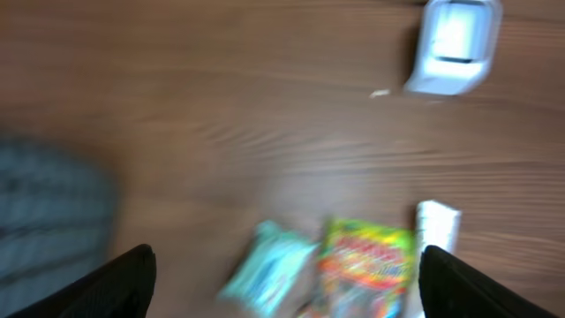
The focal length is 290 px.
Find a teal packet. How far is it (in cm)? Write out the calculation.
Pixel: (259, 285)
Endpoints: (247, 259), (292, 284)
Apparent size = sqrt((292 - 247)^2 + (284 - 259)^2) = 51 px
Physical size ≈ 7.0 cm
Distance = focal length * physical size / apparent size = 290 * 7.0 / 51 = 39.8 cm
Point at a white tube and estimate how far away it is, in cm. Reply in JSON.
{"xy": [436, 215], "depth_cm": 40.1}
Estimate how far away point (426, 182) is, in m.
0.442
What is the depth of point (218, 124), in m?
0.443
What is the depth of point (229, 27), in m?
0.472
